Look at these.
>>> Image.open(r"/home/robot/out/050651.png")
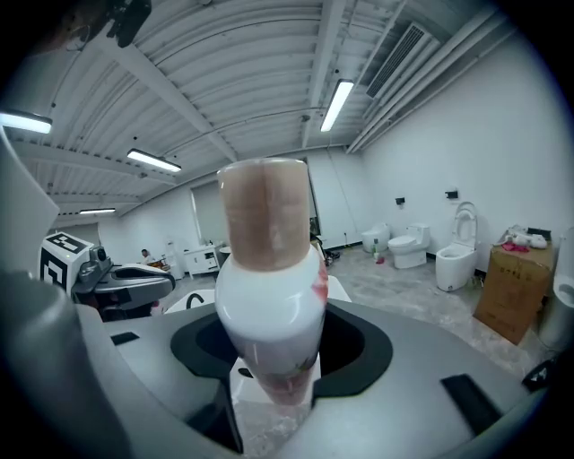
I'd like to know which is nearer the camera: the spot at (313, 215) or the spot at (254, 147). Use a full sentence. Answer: Comparing the spot at (313, 215) and the spot at (254, 147), the smaller distance from the camera belongs to the spot at (254, 147).
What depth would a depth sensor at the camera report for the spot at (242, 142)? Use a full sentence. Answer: The spot at (242, 142) is at a depth of 2.41 meters.
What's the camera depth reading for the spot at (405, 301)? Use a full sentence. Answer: In camera coordinates, the spot at (405, 301) has a depth of 1.08 meters.
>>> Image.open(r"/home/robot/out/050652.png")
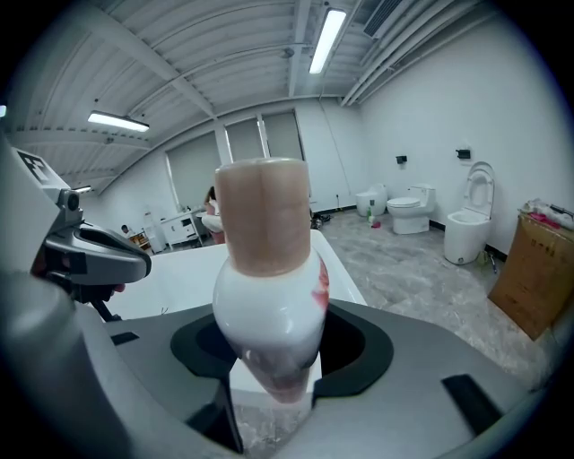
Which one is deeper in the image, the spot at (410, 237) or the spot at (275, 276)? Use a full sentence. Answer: For the spot at (275, 276) versus the spot at (410, 237), the deeper object is the spot at (410, 237).
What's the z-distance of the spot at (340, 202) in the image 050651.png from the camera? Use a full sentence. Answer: The photo places the spot at (340, 202) in the image 050651.png at a depth of 3.19 meters.
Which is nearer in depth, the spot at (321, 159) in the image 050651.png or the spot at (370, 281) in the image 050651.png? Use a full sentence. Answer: Between the spot at (321, 159) in the image 050651.png and the spot at (370, 281) in the image 050651.png, the one closer to the camera is the spot at (370, 281) in the image 050651.png.
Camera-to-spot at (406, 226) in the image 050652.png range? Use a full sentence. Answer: The spot at (406, 226) in the image 050652.png is at a depth of 1.44 meters.
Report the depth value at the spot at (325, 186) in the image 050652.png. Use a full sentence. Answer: From where the picture was taken, the spot at (325, 186) in the image 050652.png is about 2.85 meters away.
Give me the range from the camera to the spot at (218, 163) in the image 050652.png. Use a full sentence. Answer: The spot at (218, 163) in the image 050652.png has a depth from the camera of 2.61 meters.
